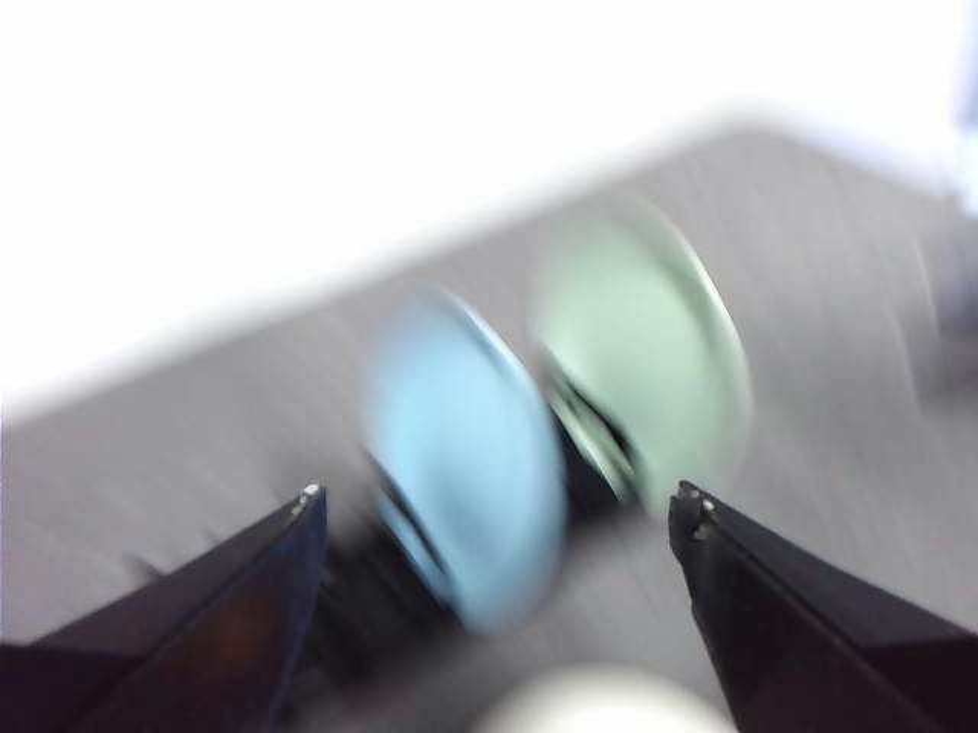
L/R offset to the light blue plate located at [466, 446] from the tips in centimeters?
2 cm to the left
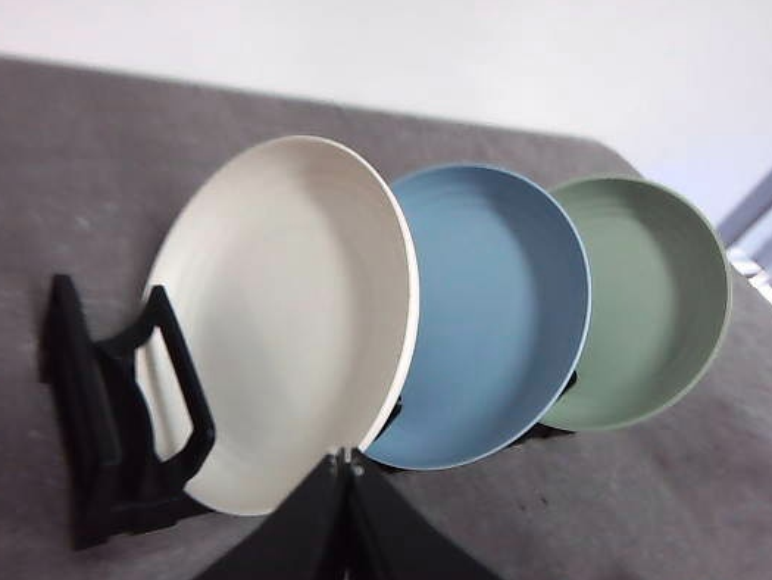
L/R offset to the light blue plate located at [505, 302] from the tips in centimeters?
10 cm to the right
